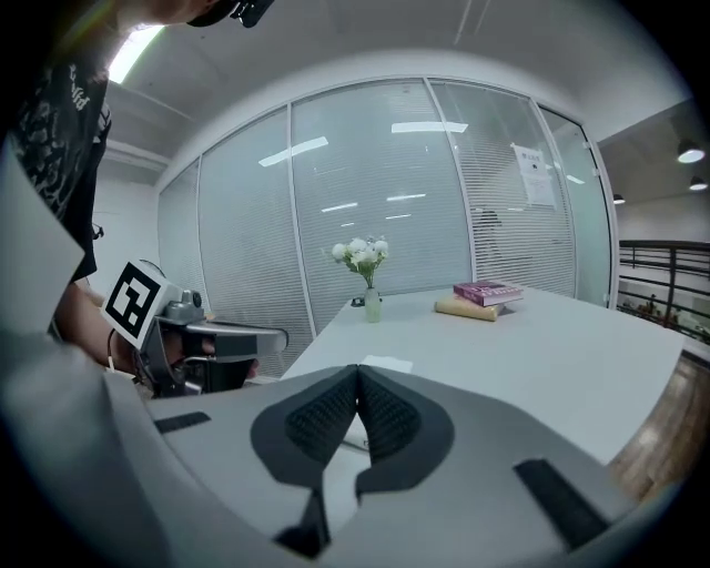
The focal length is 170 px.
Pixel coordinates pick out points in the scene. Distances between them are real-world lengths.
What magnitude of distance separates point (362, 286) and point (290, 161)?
1063 millimetres

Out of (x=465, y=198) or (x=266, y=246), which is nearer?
(x=465, y=198)

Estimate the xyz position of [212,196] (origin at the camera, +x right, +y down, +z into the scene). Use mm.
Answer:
(-1365, -822, 1164)

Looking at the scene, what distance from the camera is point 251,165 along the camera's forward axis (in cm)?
107.0

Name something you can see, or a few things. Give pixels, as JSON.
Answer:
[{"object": "white lid", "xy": [384, 363]}]

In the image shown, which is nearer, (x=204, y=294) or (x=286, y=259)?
(x=286, y=259)

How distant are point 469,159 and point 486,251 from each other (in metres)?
0.641

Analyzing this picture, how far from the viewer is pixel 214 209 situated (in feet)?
3.853

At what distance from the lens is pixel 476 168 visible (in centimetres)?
85.1

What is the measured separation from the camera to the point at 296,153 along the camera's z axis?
1.006 meters

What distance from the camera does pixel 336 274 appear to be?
42.80 inches

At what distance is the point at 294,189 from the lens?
104.6cm

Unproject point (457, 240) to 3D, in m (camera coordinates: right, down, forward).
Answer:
(0.619, -0.278, 0.939)

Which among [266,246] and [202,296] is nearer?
[266,246]

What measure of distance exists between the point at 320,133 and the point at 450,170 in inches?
37.62

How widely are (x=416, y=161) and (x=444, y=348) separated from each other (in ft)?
3.647

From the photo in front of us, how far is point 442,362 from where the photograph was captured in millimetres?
311

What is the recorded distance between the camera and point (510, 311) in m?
0.459
